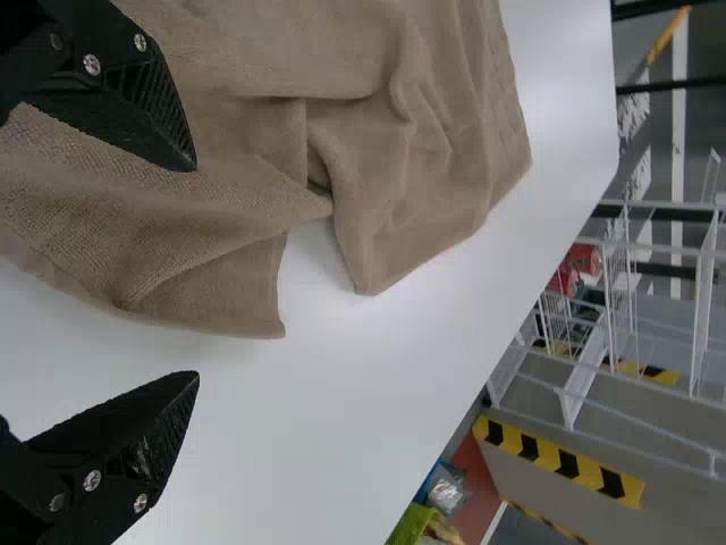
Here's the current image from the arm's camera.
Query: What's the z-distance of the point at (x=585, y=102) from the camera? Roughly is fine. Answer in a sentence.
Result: The estimated depth of the point at (x=585, y=102) from the camera is 32 in.
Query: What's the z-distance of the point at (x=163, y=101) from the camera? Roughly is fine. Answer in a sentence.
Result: The estimated depth of the point at (x=163, y=101) from the camera is 6 in.
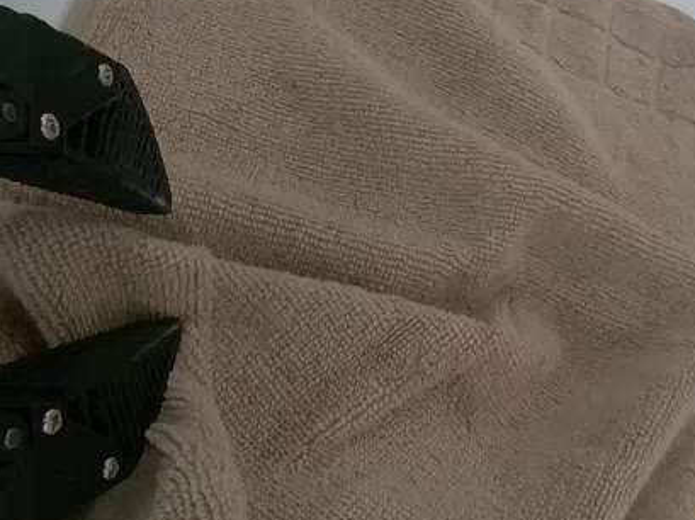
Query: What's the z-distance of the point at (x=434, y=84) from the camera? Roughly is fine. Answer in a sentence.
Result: The estimated depth of the point at (x=434, y=84) from the camera is 10 in.
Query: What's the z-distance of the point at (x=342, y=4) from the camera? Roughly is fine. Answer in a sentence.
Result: The estimated depth of the point at (x=342, y=4) from the camera is 10 in.
